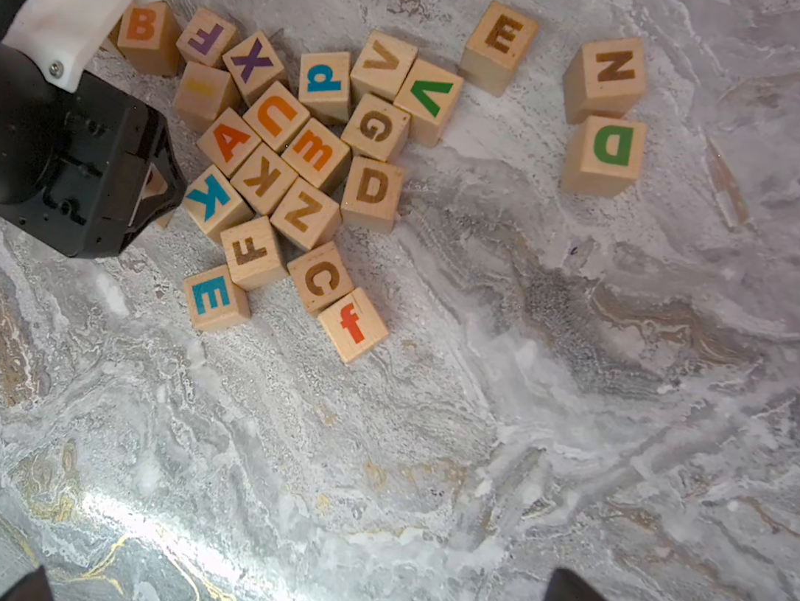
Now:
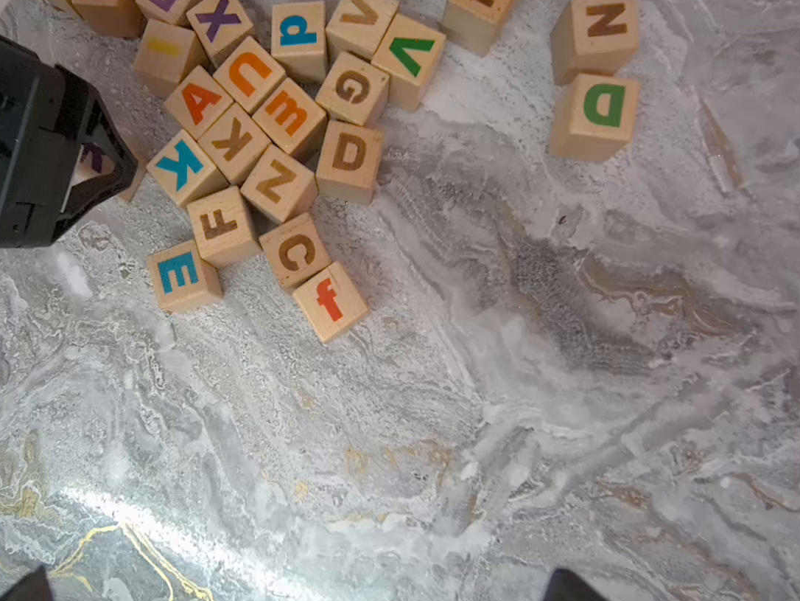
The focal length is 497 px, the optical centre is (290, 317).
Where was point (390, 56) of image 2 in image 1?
[411, 97]
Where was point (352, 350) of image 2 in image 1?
[372, 371]
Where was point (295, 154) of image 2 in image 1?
[322, 187]
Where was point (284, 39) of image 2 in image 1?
[311, 86]
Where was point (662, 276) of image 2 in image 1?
[670, 305]
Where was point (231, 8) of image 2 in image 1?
[264, 52]
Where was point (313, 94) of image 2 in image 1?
[338, 133]
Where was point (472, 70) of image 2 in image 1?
[488, 109]
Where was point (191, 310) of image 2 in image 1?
[221, 329]
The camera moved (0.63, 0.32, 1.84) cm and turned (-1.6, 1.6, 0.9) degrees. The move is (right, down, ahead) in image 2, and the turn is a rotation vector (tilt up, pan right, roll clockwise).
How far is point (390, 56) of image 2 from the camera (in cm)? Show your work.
Match in image 1: (411, 97)
Lens distortion: small, but non-square pixels can throw off triangulation
Estimated depth ~ 26.2 cm
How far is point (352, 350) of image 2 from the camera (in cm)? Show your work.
Match in image 1: (372, 371)
Lens distortion: small
Without the rotation = (372, 371) rotated by (1.6, -1.6, -0.9) degrees = (358, 356)
Parallax in x = 358 - 352 = 6 px, too small to triangulate
Estimated depth ~ 28.2 cm
